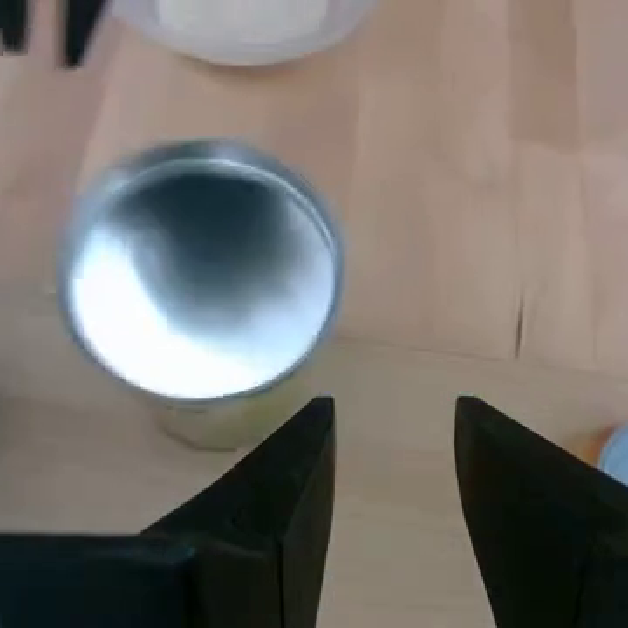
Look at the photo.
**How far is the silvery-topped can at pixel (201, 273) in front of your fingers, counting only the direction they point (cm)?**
3.1 cm.

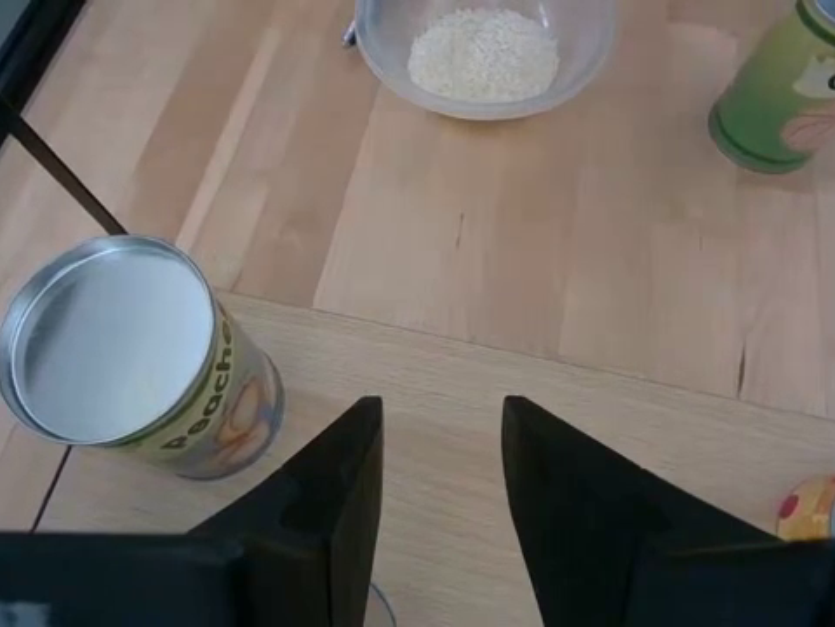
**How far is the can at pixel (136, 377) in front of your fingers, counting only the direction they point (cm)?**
5.7 cm.

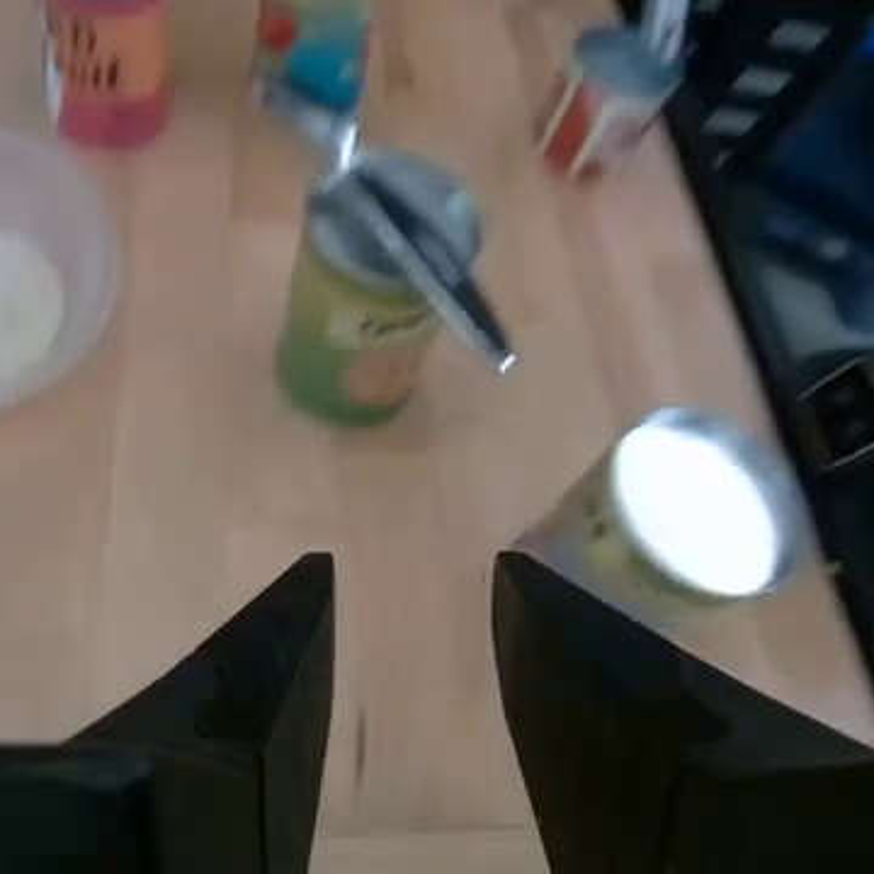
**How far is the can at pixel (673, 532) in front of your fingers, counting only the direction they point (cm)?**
12.7 cm.

